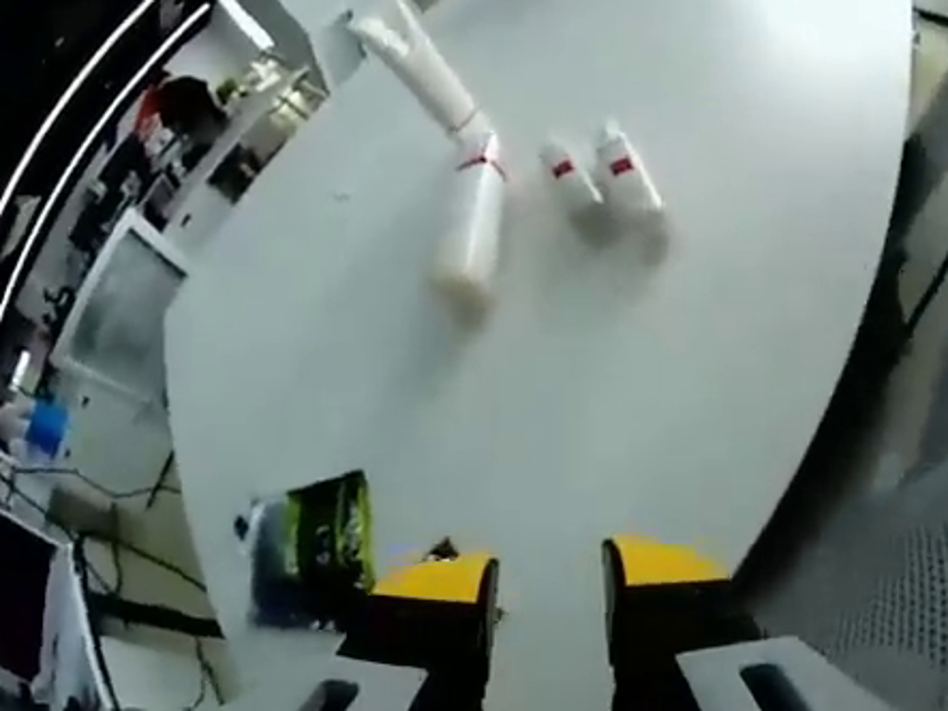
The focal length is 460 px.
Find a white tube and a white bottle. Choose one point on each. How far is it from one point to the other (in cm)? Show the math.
White tube: pixel (399, 39), depth ≈ 32.8 cm
White bottle: pixel (469, 247), depth ≈ 30.6 cm
Difference in the image plane ≈ 21.6 cm
Depth difference = 32.8 - 30.6 = 2.2 cm
Total distance = √(difference in the image plane² + depth difference²) = √(21.6² + 2.2²) = 21.7 cm
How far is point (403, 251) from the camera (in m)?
0.403
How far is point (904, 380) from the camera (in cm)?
16.8
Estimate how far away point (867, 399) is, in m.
0.175
